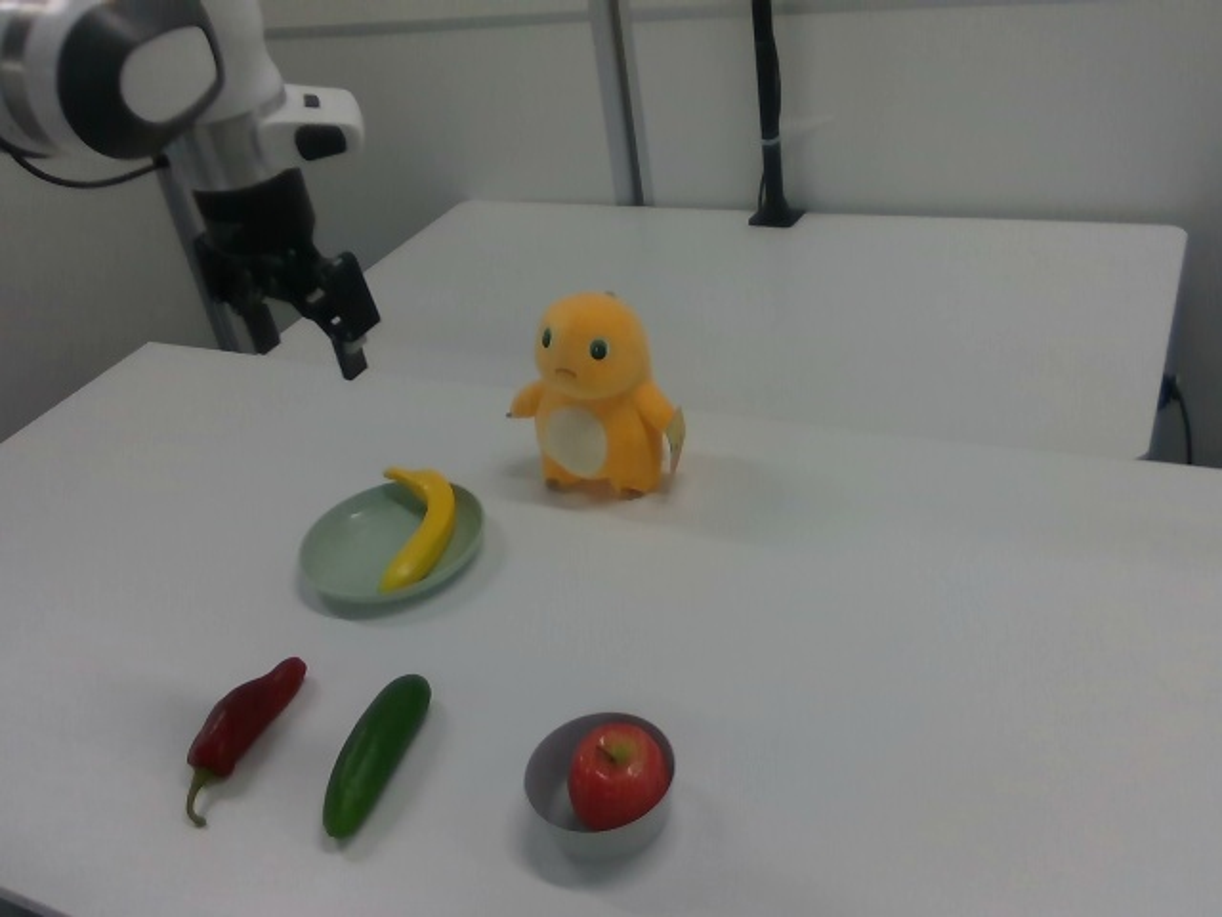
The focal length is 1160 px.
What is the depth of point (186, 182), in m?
0.774
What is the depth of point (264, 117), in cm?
75.4
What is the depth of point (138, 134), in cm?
66.2
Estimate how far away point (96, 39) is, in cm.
62.9
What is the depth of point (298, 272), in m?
0.827
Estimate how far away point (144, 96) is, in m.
0.653
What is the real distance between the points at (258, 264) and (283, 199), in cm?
7.0
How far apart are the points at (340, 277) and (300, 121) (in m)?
0.110
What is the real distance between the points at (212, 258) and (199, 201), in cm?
8.6
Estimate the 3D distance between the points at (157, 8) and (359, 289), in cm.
23.4
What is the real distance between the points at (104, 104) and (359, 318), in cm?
24.5
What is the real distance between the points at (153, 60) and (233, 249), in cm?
17.2
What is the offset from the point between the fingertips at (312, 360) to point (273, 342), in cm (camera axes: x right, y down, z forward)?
-3.6, -1.6, 2.0
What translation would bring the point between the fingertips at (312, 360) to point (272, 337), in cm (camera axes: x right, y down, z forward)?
-3.6, -2.0, 1.7
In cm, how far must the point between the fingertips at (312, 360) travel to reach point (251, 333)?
5.2
